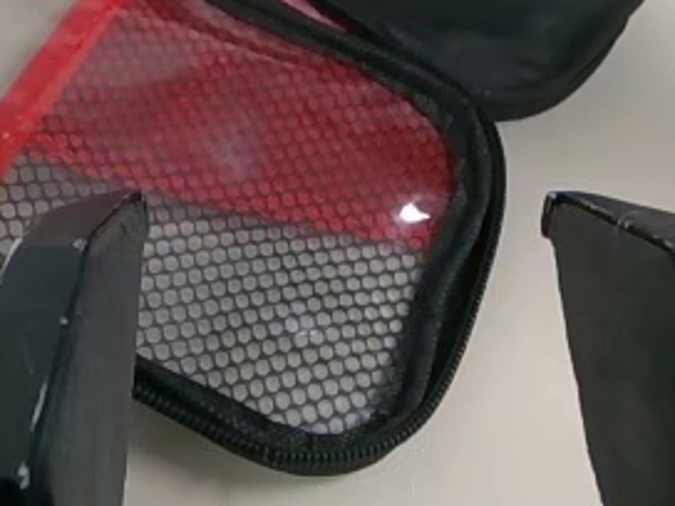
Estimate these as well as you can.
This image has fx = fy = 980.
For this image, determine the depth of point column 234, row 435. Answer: about 18.0 cm
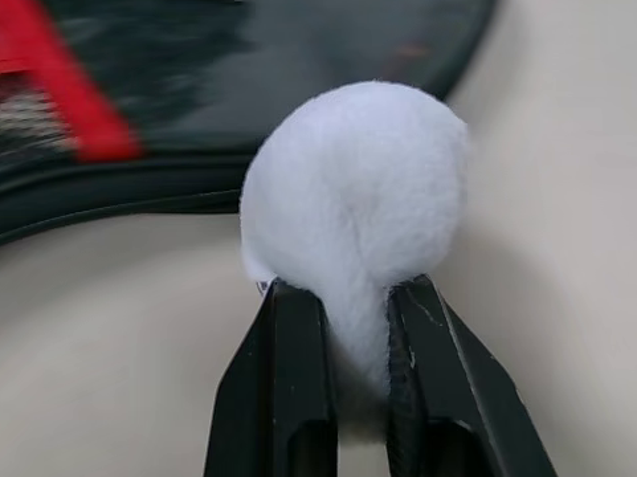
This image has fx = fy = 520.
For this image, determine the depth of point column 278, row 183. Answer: about 7.9 cm
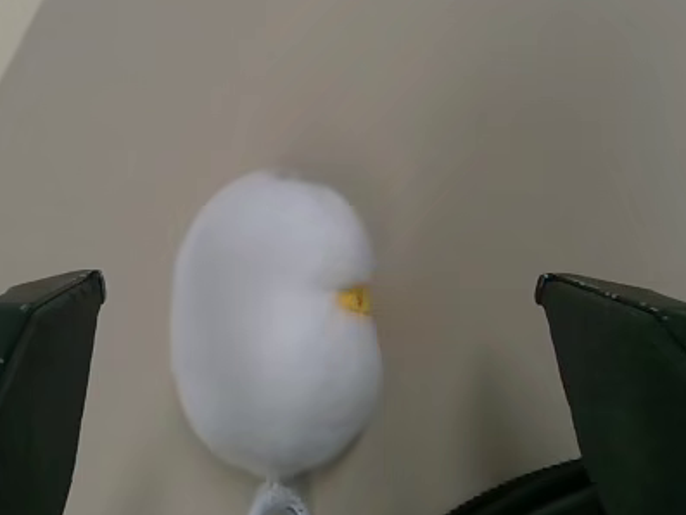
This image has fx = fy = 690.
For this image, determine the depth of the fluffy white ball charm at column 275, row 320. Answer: about 16.0 cm
